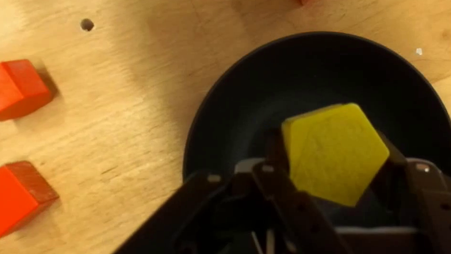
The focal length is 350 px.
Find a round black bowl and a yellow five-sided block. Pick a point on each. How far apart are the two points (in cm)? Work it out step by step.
Round black bowl: at (315, 62), depth: about 23.5 cm
Yellow five-sided block: at (337, 154), depth: about 14.3 cm
Offset in the image plane: about 5.3 cm
Depth offset = 23.5 - 14.3 = 9.2 cm
Total distance = sqrt(offset in the image plane^2 + depth offset^2) = sqrt(5.3^2 + 9.2^2) = 10.6 cm
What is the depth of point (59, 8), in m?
0.26
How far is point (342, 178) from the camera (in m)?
0.14
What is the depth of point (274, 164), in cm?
12.8
